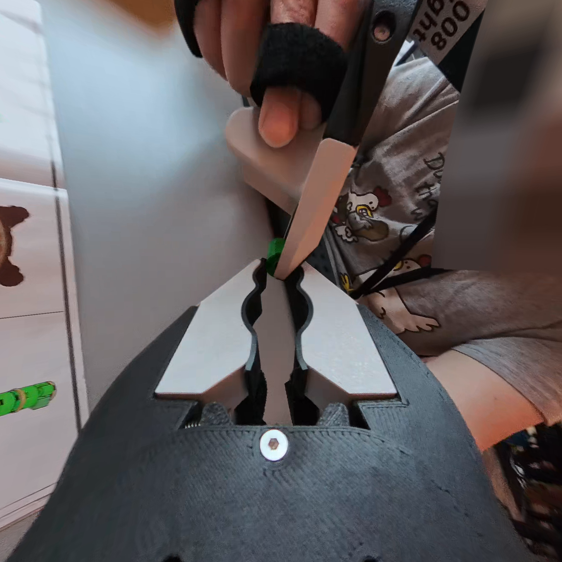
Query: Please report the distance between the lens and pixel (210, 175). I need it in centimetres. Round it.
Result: 29 cm
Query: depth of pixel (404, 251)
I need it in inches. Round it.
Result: 13 in
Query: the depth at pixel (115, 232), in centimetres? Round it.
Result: 19 cm
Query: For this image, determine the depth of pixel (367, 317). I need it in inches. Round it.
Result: 3 in
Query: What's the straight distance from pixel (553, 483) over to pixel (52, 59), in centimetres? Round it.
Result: 441 cm
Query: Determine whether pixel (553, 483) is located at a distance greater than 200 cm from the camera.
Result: Yes
